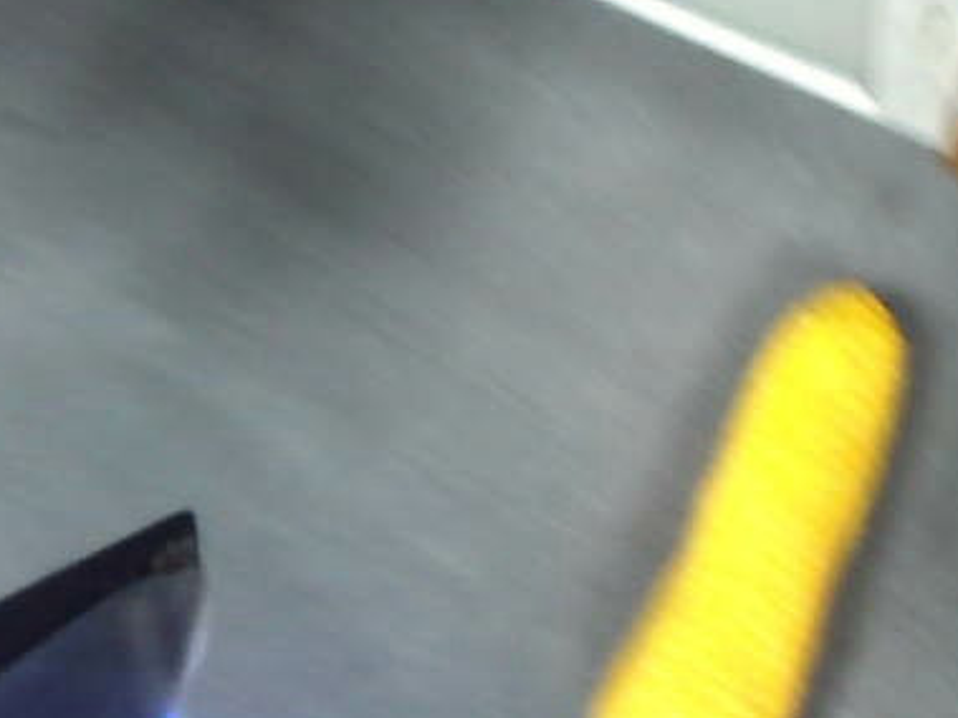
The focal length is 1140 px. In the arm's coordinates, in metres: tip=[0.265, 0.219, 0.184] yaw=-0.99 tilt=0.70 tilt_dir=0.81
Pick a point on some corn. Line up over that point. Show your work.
Corn: pixel (757, 559)
Spot straight below the gripper: (718, 618)
Offset right in the image: about 0.009 m
Offset up in the image: about 0.013 m
Image right, in the arm's axes = (cos(yaw), sin(yaw)) = (cos(-0.99), sin(-0.99)) = (0.549, -0.836)
Image up, in the arm's axes = (-sin(yaw), cos(yaw)) = (0.836, 0.549)
Move = offset right * image right + offset up * image up = 0.009 * (0.549, -0.836) + 0.013 * (0.836, 0.549) = (0.016, 0.000) m
Target = tip + move = (0.265, 0.219) + (0.016, 0.000) = (0.281, 0.219) m
Length of the move = sqrt(0.016^2 + 0.000^2) = 0.016 m
Lined up before the move (within 0.02 m)? 0.016 < 0.02, so yes
